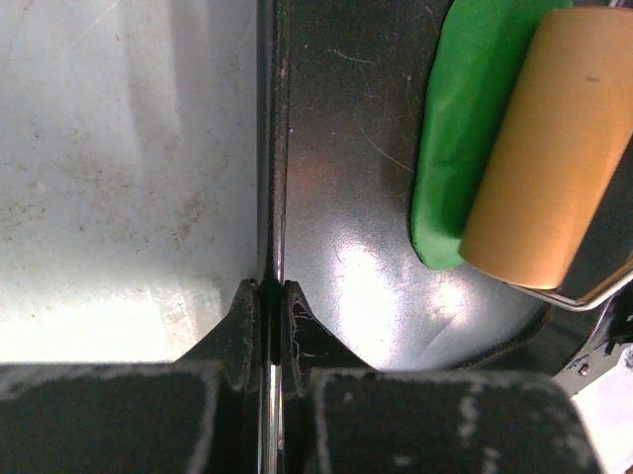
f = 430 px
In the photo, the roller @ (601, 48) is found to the right of the gripper.
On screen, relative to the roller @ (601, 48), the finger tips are lower.
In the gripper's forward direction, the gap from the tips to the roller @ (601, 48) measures 5.0 cm.
